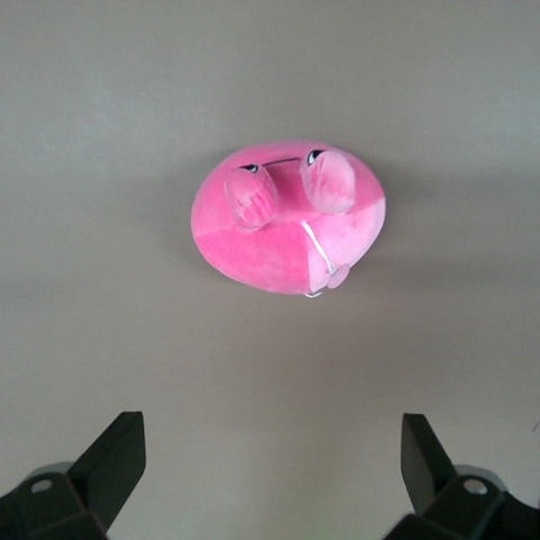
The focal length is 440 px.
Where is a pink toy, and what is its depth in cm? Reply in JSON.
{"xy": [288, 213], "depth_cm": 36.0}
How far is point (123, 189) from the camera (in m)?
0.488
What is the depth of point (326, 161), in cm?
31.6
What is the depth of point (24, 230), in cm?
49.5
